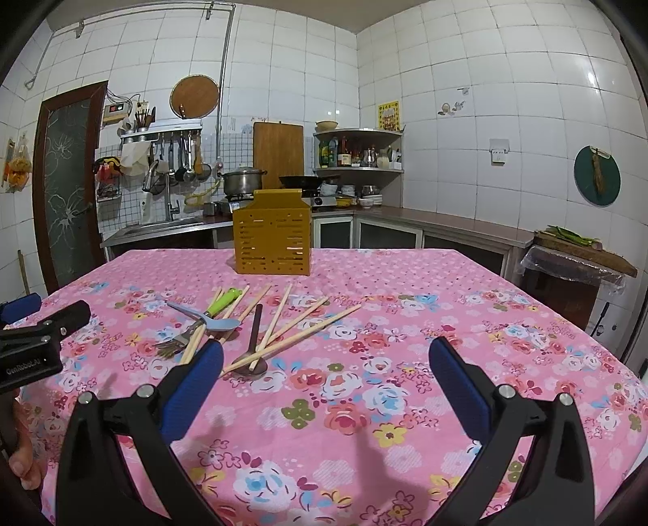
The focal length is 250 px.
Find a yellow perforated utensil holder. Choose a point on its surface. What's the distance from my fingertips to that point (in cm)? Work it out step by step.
Where the fingertips would meet: pixel (327, 334), depth ≈ 12.9 cm
Yellow perforated utensil holder: pixel (273, 227), depth ≈ 46.4 cm
Forward = object depth - fingertip depth = 46.4 - 12.9 = 33.5 cm
Right of the fingertips ≈ -9.9 cm
Down from the fingertips ≈ -11.0 cm
Distance = √(forward² + right² + down²) = √(33.5² + (-9.9)² + (-11.0)²) = 36.6 cm
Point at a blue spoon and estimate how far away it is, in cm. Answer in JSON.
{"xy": [228, 324], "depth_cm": 27.8}
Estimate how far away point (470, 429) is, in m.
0.059
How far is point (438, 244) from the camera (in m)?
1.182
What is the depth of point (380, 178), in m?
2.076
